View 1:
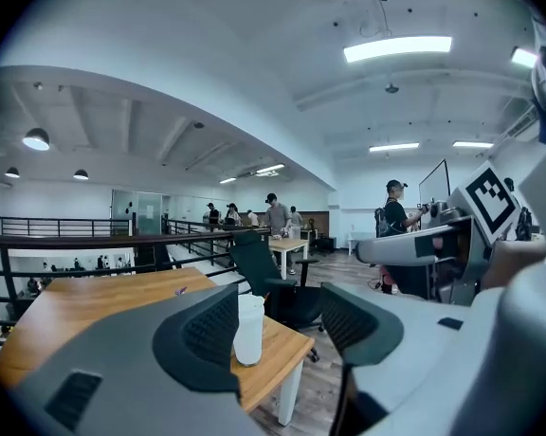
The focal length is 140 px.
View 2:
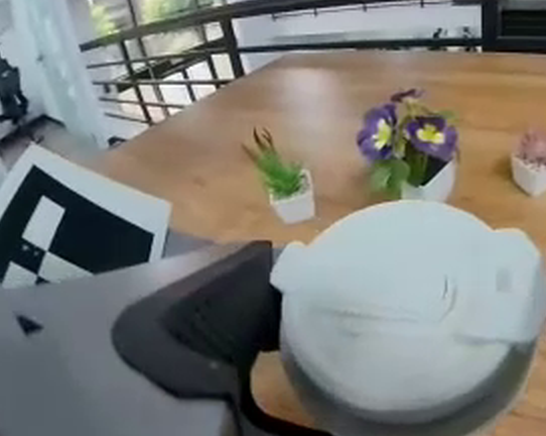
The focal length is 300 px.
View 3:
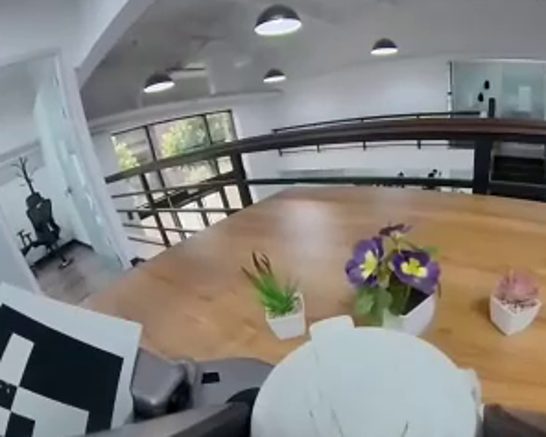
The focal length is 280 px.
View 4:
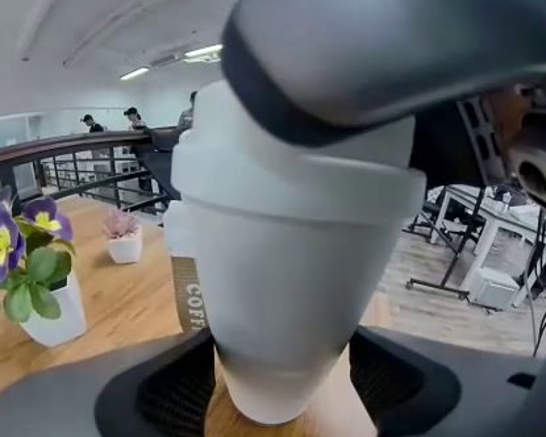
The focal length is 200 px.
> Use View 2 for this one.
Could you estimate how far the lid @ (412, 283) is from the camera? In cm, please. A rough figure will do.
~7 cm
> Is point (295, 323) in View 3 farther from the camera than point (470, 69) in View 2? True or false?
False
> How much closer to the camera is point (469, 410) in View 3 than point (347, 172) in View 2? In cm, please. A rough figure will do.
39 cm
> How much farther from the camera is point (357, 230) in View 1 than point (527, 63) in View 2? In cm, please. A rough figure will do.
370 cm
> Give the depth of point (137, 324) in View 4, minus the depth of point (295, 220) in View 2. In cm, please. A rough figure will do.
-23 cm
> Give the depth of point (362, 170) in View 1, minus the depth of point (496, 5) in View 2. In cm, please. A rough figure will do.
342 cm
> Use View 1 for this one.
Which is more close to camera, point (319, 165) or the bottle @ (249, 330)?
The bottle @ (249, 330)
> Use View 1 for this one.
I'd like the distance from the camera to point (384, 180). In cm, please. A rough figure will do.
~362 cm
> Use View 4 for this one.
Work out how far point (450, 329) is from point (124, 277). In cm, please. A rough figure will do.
~178 cm
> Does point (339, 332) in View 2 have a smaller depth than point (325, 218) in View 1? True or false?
True
